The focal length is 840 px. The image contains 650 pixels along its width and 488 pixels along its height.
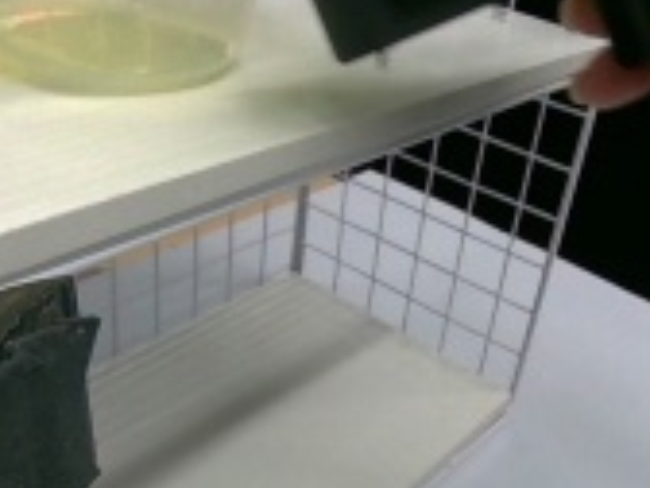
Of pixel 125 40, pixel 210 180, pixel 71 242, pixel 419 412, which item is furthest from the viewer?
pixel 419 412

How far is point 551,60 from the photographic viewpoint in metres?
0.307

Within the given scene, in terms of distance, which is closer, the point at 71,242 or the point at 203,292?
the point at 71,242

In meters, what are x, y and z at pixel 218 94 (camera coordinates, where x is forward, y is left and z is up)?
(0.228, 0.027, 0.039)

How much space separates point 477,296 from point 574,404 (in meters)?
0.108

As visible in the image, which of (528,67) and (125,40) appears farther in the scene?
(528,67)

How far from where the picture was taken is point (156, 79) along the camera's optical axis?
221 mm

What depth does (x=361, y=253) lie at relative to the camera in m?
0.565

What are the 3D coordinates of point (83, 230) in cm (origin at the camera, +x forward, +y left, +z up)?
(16.5, 4.5, 0.2)

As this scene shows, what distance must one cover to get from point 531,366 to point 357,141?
0.290 m

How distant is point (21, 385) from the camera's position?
77 millimetres

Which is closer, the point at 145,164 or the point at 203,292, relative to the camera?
the point at 145,164

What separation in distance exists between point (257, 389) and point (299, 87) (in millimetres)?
204

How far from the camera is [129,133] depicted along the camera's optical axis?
0.199 m

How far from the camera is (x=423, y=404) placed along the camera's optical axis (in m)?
0.413

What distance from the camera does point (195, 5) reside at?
0.216 meters

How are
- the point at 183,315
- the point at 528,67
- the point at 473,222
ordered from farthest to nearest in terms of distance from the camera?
the point at 473,222
the point at 183,315
the point at 528,67

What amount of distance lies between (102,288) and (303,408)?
159mm

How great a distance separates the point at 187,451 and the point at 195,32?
0.683 feet

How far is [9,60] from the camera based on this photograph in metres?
0.216

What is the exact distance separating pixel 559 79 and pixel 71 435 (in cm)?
27.2

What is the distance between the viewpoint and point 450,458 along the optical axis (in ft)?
1.289

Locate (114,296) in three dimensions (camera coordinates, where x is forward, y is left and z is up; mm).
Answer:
(488, 118, -30)
